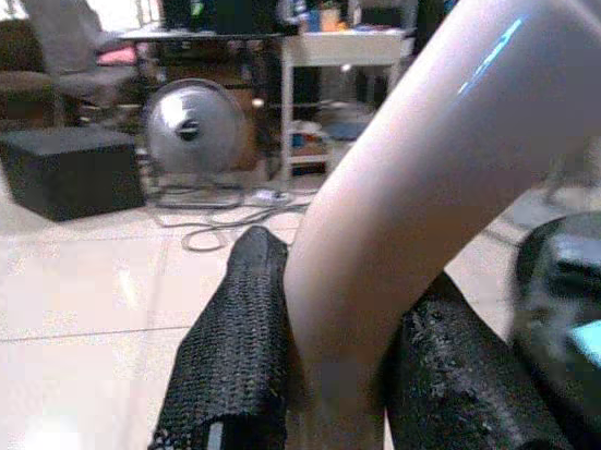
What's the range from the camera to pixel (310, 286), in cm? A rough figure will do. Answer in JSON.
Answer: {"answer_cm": 7}
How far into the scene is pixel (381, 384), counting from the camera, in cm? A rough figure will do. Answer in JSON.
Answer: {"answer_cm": 7}
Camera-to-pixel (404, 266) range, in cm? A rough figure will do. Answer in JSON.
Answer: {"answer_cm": 6}
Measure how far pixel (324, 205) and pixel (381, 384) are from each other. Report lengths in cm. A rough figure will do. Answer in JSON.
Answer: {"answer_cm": 3}
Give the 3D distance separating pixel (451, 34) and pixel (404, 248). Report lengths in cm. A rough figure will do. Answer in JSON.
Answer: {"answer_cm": 3}
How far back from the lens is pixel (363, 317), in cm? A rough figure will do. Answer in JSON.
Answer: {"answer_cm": 7}
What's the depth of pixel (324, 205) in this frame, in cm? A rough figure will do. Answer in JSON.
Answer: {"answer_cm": 7}
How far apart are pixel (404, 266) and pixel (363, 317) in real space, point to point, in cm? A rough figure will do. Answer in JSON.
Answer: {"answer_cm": 1}
